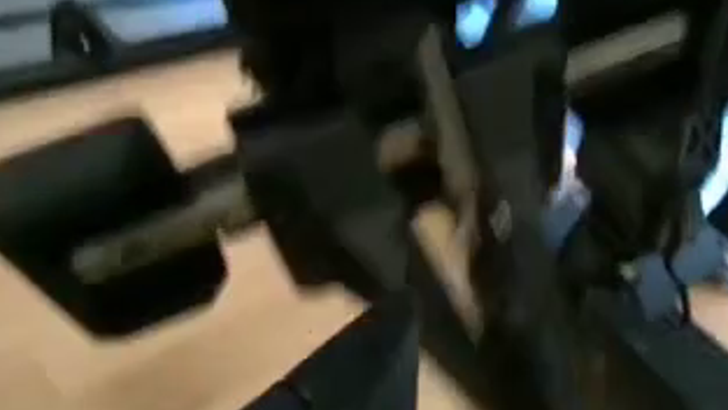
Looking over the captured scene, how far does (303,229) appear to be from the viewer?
0.176 meters

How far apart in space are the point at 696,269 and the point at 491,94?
0.499 meters

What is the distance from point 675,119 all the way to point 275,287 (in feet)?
1.128

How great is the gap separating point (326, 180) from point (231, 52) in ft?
1.827

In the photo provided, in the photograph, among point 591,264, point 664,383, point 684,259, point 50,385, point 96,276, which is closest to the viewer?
point 664,383

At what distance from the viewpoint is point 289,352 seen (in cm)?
47.7

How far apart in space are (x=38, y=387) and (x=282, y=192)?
1.031ft

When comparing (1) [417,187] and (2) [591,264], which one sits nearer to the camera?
(1) [417,187]

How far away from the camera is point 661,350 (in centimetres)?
8.1

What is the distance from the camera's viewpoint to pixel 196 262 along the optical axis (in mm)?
207

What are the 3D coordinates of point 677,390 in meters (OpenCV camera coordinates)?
(0.031, 0.018, 0.071)

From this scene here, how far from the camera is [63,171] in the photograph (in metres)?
0.171

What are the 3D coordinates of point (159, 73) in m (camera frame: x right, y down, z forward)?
(-0.169, -0.110, 0.642)

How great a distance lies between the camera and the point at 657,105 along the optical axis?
213mm

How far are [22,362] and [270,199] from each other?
0.320 m

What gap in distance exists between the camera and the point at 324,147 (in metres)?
0.164

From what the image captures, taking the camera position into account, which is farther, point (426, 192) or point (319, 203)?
point (426, 192)

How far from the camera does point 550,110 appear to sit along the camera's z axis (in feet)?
0.580

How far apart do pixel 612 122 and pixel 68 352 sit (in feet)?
1.136

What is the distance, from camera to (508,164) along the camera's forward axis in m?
0.161

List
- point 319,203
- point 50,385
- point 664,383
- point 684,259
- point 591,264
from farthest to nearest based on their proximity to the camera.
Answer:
point 684,259 > point 591,264 > point 50,385 > point 319,203 > point 664,383

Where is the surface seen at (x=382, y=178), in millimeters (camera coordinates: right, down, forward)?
(4, -6, 165)

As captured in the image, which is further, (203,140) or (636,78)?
(203,140)
